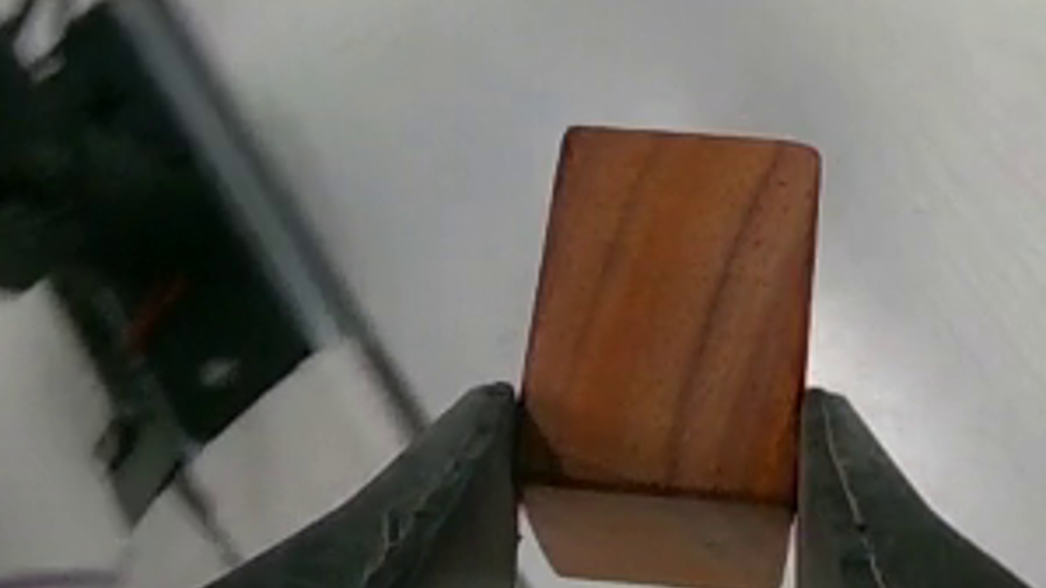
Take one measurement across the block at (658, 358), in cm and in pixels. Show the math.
Real size: about 2.9 cm
Endpoints: (528, 349), (804, 370)
Size in the image = sqrt((804 - 528)^2 + (370 - 349)^2) = 277 px
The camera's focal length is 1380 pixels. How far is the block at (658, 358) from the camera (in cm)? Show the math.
Distance = focal length * real size / size in the image = 1380 * 2.9 / 277 = 14.4 cm
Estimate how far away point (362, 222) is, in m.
0.56
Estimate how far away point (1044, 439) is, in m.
0.44
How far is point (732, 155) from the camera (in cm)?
15.5
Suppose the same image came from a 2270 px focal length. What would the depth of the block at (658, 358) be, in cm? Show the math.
Distance = focal length * real size / size in the image = 2270 * 2.9 / 277 = 23.8 cm
